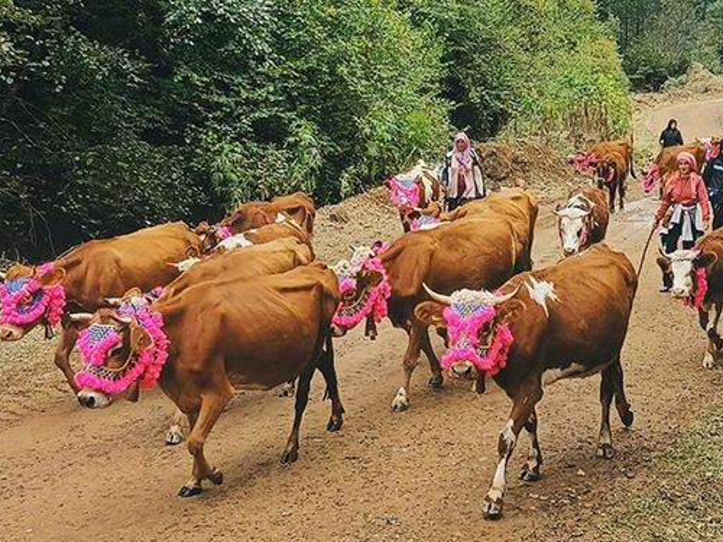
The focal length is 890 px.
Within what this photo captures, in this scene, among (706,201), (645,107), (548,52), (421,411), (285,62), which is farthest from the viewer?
(645,107)

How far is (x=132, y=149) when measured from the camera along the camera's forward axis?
55.2 feet

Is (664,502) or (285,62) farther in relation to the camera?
(285,62)

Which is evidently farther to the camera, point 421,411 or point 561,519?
point 421,411

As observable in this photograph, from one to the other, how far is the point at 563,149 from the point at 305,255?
796 inches

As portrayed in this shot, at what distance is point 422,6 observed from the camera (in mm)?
29012

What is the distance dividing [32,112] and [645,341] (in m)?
11.3

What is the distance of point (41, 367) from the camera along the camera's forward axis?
10.9m

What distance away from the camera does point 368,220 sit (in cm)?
1962

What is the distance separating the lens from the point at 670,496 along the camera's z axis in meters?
6.51

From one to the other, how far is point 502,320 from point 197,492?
2878 millimetres

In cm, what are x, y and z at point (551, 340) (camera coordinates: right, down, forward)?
(147, 54, 683)

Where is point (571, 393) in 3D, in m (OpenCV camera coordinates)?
(2.17, 1.27, 9.12)

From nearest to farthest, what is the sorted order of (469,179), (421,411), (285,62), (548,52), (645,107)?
1. (421,411)
2. (469,179)
3. (285,62)
4. (548,52)
5. (645,107)

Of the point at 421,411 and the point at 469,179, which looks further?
the point at 469,179

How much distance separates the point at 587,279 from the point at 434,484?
2112mm

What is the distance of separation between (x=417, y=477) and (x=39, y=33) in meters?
11.4

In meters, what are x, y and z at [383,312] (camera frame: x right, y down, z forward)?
(0.22, 0.41, 8.79)

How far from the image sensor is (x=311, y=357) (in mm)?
7929

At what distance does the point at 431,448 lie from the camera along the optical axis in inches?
312

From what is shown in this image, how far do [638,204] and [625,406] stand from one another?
14.9m

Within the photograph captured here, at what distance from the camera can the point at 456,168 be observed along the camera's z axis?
1496 cm

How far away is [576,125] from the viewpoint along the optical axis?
99.5ft
